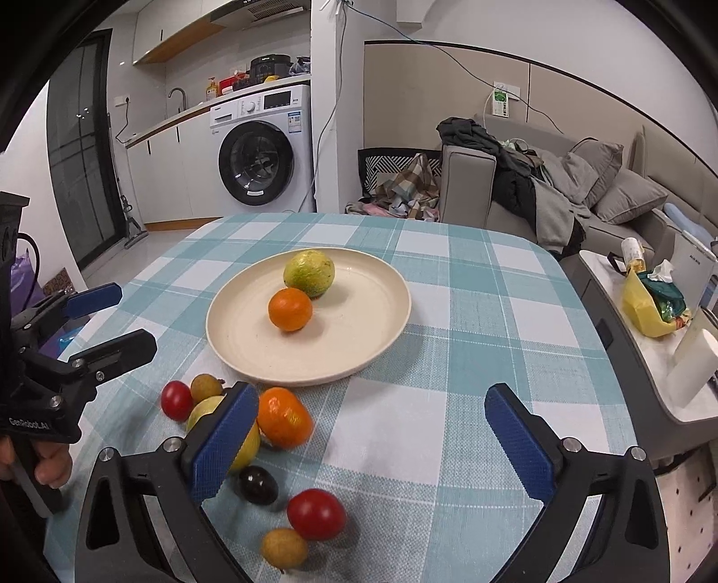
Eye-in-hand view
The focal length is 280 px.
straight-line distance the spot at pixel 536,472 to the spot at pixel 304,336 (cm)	21.4
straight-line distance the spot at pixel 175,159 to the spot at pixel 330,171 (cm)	115.7
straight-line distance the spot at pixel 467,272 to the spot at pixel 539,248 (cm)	19.2
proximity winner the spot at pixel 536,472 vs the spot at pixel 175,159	spot at pixel 536,472
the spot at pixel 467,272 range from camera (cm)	33.6
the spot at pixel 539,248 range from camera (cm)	40.7
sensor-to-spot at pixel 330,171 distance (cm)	121.0
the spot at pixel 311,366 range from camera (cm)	21.7
